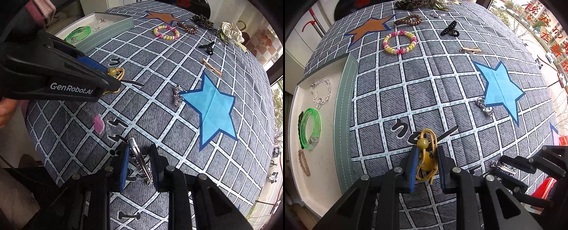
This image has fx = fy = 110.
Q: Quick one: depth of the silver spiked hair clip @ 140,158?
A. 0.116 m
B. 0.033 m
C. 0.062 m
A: A. 0.116 m
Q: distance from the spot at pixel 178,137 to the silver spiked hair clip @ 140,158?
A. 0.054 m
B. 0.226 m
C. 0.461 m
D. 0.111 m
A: A. 0.054 m
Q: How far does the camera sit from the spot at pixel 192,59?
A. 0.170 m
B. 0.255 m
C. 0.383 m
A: A. 0.170 m
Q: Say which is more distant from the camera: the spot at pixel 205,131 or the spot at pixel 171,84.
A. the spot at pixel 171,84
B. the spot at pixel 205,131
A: A. the spot at pixel 171,84
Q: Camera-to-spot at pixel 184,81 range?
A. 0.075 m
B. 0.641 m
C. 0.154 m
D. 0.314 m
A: C. 0.154 m
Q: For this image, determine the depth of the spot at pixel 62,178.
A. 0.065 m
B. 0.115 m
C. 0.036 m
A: B. 0.115 m
